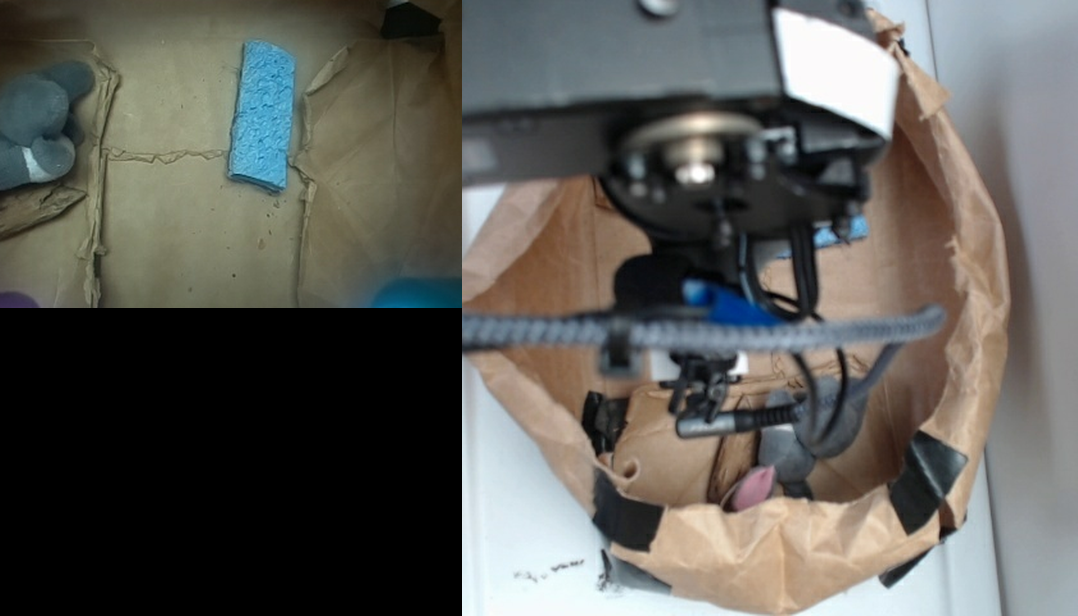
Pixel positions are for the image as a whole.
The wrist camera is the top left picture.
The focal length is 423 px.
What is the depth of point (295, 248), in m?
0.206
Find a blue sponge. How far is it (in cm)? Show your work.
Pixel: (265, 114)
Edge pixels: (256, 185), (270, 44)
Size in pixels = sqrt((270 - 256)^2 + (185 - 44)^2) = 142 px
Real size: about 6.4 cm
Distance from the camera = focal length * real size / size in pixels = 423 * 6.4 / 142 = 19.1 cm
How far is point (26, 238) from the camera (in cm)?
20.4
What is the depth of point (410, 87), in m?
0.197
